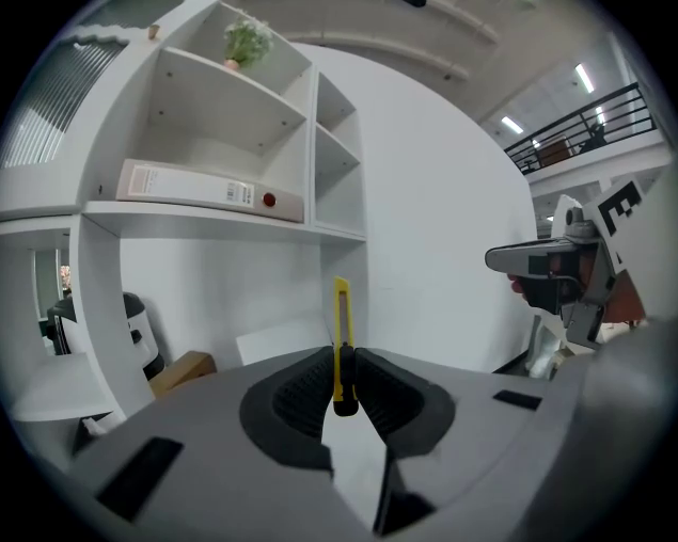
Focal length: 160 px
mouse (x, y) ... not in this picture
distance from camera to the spot at (x=355, y=384) (cm) ... 9.9
the yellow utility knife vs the spot at (x=431, y=280) nearer ... yellow utility knife
